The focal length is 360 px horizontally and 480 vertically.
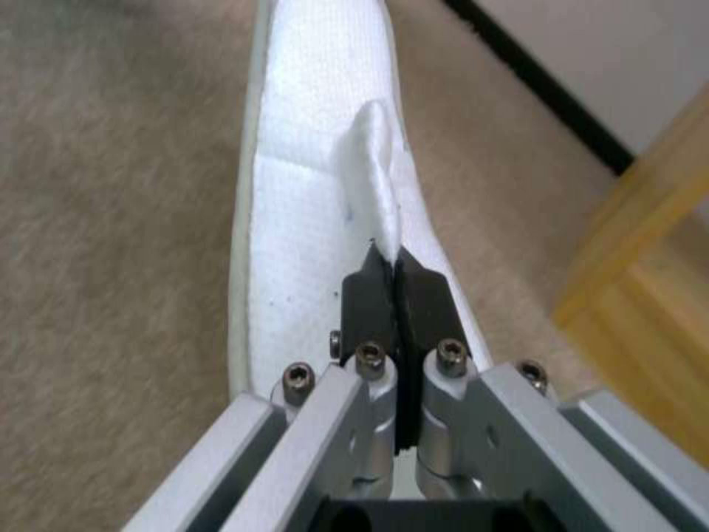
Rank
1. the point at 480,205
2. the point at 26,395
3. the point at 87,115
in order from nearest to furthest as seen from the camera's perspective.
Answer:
the point at 26,395 < the point at 87,115 < the point at 480,205

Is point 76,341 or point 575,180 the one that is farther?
point 575,180

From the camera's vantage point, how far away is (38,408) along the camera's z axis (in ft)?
0.605

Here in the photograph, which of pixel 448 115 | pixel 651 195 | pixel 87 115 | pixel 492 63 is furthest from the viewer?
pixel 492 63

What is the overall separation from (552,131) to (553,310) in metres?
0.522

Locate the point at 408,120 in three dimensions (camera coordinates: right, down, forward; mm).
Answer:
(79, -159, 522)

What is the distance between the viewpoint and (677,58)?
0.733 metres

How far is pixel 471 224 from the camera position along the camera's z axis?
451mm

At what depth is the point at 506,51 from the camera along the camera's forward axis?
36.12 inches

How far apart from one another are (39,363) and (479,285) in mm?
368

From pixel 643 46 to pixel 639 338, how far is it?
2.149 feet

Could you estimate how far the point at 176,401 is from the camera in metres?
0.212

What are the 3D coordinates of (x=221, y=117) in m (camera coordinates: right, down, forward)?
(-0.132, -0.110, 0.354)

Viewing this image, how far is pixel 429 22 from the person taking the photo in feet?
2.692

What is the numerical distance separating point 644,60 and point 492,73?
31.1 cm

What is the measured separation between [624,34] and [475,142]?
0.490 metres

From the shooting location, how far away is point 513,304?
0.401m

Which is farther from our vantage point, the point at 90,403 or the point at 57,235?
the point at 57,235

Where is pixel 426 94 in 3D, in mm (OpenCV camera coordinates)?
(120, -216, 599)

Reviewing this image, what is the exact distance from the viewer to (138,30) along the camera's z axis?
369 mm

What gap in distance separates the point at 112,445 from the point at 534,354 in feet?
1.198

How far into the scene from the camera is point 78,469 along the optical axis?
0.179 metres

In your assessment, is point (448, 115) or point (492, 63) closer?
point (448, 115)
